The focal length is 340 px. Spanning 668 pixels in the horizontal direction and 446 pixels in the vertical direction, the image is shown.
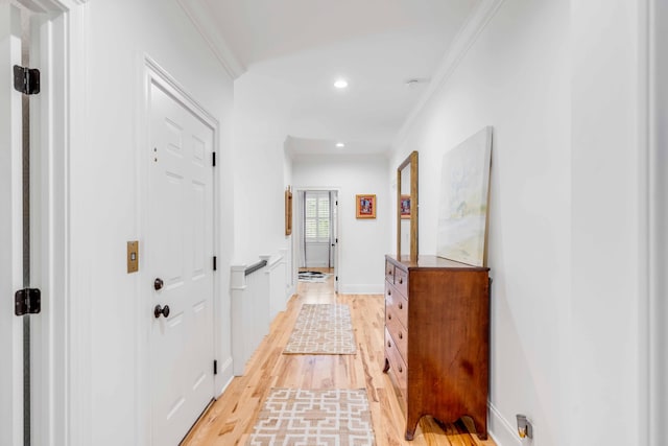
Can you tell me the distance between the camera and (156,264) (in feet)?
5.30

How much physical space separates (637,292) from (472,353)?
1.61m

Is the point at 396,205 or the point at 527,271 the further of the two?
the point at 396,205

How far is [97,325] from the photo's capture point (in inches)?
48.7

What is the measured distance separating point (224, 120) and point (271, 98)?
3.37 feet

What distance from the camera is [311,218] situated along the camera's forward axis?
943 cm

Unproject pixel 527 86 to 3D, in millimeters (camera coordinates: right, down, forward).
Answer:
(873, -617, 1552)

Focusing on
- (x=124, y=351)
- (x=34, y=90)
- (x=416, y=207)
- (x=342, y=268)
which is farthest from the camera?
(x=342, y=268)

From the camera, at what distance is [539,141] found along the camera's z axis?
1464mm

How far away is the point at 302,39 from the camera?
230cm

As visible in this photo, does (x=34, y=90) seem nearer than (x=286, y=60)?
Yes

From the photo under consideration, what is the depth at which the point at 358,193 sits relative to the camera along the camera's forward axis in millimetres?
5949

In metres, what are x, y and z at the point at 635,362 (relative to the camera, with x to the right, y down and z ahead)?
(0.39, 0.18, 0.45)

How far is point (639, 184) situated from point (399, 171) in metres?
4.04

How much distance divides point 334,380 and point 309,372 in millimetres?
256

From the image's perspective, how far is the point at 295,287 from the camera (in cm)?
591

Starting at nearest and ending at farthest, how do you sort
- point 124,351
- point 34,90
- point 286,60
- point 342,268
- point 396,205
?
point 34,90 → point 124,351 → point 286,60 → point 396,205 → point 342,268

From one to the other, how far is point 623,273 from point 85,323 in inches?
56.4

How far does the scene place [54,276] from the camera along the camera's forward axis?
3.59ft

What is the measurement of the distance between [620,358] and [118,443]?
65.6 inches

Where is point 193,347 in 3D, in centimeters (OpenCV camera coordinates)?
(-82, 73, 201)

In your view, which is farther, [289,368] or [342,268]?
[342,268]

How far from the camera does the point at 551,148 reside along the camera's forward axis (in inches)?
54.5
